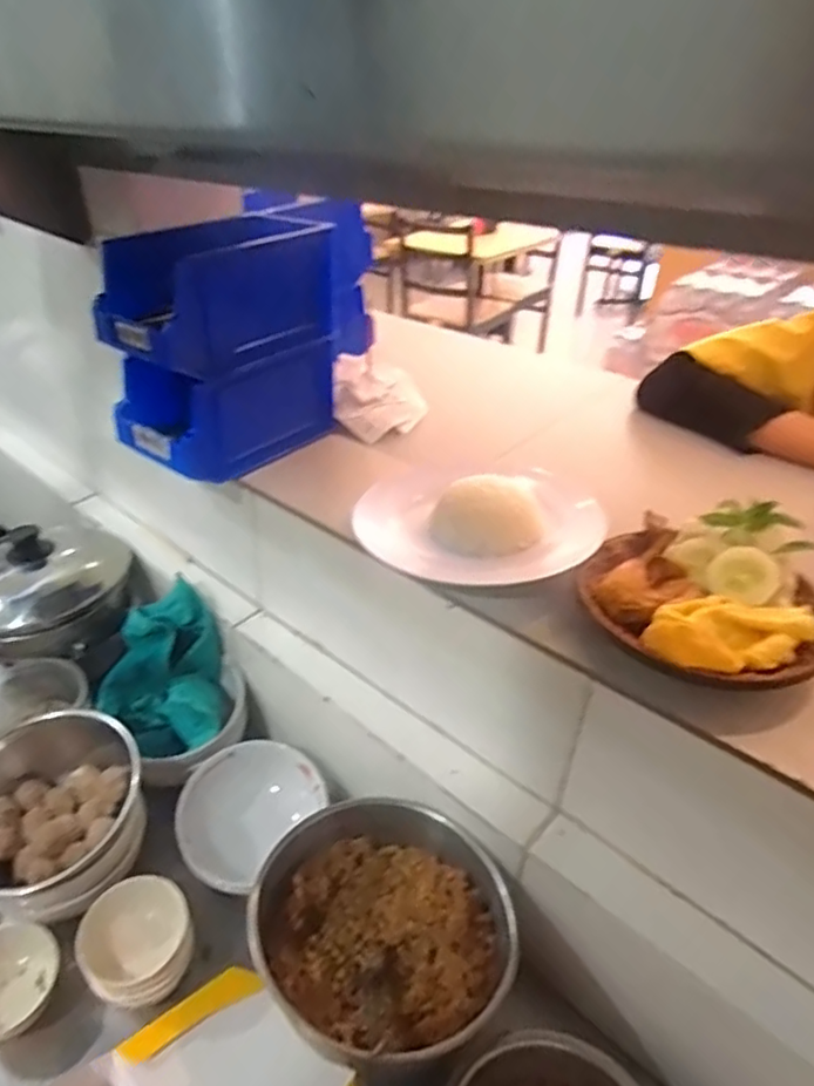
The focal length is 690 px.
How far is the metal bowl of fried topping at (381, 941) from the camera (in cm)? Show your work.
Endpoints: (381, 797), (383, 1085)
Real size ≈ 25.8 cm
Apparent size = √((383 - 381)² + (1085 - 797)²) = 288 px
Depth = focal length · real size / apparent size = 690 · 25.8 / 288 = 61.8 cm
